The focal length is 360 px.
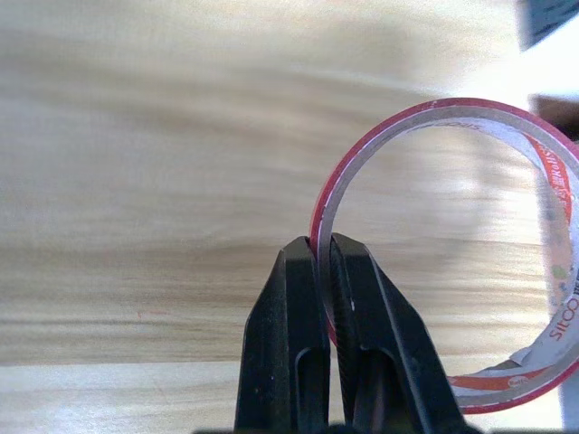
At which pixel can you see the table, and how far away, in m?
(137, 181), 0.143 m

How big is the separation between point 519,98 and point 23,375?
265 millimetres

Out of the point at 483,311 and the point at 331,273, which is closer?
the point at 331,273

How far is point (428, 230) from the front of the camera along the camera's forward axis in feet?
0.53

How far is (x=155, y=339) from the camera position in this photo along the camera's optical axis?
0.13m

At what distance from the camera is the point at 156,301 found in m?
0.14

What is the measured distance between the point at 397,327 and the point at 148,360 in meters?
0.10

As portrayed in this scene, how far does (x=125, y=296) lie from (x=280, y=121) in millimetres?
98

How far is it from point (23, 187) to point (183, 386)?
0.10 m

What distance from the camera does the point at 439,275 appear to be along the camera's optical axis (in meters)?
0.16

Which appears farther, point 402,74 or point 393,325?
point 402,74

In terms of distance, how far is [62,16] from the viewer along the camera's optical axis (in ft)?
0.49

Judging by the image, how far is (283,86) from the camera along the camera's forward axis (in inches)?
6.51

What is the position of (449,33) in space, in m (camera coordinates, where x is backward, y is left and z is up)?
(-0.196, -0.091, 0.104)

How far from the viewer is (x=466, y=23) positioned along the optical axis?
0.658 feet

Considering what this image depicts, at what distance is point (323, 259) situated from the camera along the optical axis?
0.299 ft

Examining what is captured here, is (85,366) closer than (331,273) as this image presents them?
No

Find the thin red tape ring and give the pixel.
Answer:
(434,245)

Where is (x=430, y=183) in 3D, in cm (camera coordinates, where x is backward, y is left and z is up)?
(-16.7, -6.8, 1.7)
